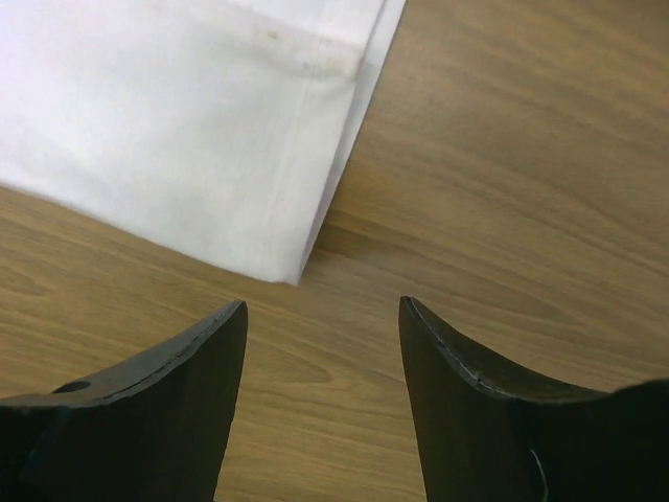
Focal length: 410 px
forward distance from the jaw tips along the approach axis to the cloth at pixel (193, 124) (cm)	7.2
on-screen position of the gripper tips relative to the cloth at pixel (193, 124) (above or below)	below
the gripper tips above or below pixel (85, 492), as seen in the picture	above
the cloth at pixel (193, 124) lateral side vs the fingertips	left
